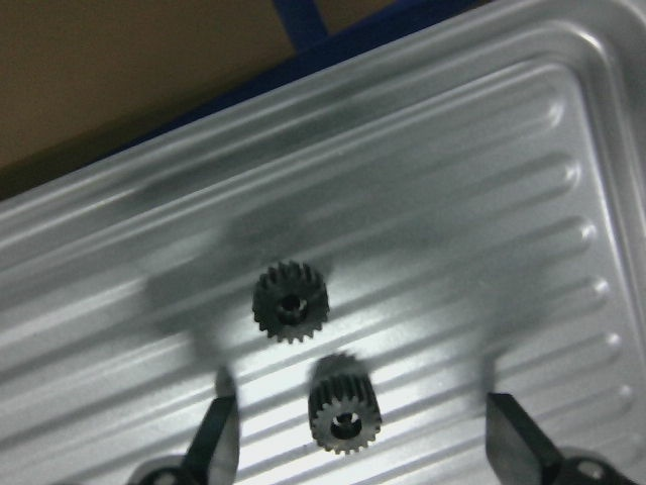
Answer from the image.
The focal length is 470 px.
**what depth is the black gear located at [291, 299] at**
Maybe 13.3 cm.

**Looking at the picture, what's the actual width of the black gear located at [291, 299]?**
Just about 2.1 cm.

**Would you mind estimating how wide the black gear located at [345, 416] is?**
The black gear located at [345, 416]: about 2.0 cm.

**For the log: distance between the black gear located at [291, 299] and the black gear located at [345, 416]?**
Looks like 4.1 cm.

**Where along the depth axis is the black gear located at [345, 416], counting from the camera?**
Maybe 14.2 cm.

